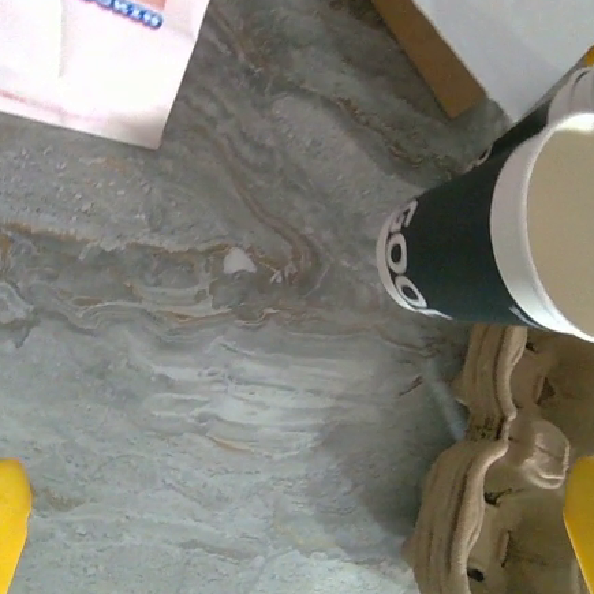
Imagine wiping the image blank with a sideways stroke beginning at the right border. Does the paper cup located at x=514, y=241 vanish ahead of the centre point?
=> yes
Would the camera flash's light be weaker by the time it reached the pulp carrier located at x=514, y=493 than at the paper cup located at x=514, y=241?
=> yes
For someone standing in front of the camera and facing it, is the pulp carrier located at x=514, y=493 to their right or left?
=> left
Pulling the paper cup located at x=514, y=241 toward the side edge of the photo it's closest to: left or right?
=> right
